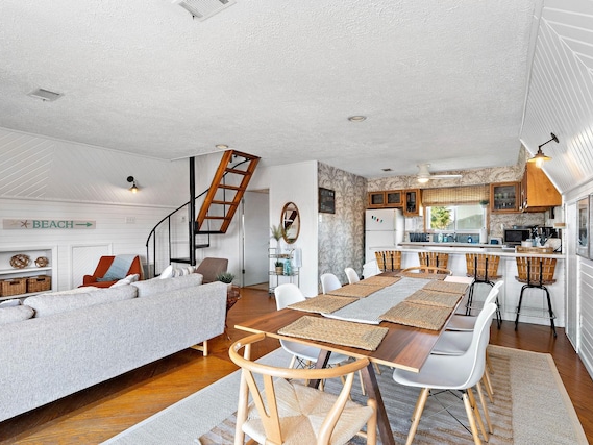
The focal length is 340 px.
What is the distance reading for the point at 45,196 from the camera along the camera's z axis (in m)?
5.21

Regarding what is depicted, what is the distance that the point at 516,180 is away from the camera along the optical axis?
6.33 meters

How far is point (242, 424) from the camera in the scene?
4.73 feet

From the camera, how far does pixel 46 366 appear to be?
7.14 feet

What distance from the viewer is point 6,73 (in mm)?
2595

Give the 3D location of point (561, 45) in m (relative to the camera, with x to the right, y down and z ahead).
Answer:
(1.41, -0.95, 1.76)

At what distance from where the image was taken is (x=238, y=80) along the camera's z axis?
2.68 m

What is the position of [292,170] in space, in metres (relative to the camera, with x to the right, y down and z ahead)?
(-0.07, -0.95, 6.12)

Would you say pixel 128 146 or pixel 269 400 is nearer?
pixel 269 400

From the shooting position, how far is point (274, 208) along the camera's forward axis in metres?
6.36

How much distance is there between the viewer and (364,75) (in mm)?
2561

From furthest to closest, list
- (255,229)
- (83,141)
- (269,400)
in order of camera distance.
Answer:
(255,229) > (83,141) > (269,400)

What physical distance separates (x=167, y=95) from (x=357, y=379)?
2924 mm

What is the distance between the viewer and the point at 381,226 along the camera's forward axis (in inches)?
286

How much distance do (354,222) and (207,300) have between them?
4.59 meters

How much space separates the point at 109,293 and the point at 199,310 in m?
0.80

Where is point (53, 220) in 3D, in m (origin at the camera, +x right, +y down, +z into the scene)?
(-3.78, -0.03, 5.33)

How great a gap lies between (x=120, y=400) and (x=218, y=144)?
326 cm

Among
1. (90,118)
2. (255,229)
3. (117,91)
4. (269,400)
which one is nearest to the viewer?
(269,400)

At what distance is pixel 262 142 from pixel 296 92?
174 centimetres

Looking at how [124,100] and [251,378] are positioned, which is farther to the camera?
[124,100]

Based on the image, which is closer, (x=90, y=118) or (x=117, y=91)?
(x=117, y=91)

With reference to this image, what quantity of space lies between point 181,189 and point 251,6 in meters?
5.38
